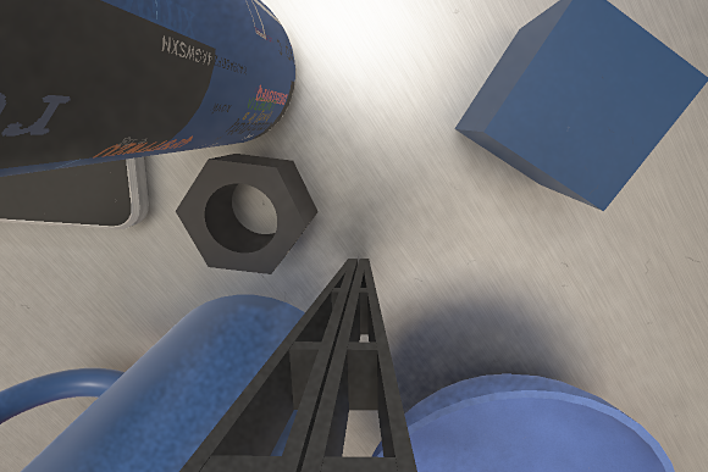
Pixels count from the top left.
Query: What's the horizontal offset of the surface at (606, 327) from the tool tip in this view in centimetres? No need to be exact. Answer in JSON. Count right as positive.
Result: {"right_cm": 11}
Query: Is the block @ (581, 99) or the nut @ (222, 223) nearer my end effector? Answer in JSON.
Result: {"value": "nut"}
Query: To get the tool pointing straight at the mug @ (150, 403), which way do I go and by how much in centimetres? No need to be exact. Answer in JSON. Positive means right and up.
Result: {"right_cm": -5, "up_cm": -1}
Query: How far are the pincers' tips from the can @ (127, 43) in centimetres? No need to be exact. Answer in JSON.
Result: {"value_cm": 10}
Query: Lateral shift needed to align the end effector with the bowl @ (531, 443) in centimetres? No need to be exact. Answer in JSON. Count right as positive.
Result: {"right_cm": 8}
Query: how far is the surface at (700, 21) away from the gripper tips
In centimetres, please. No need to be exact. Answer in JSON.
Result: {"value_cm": 15}
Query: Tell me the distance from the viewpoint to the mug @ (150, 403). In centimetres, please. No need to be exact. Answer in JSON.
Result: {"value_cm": 9}
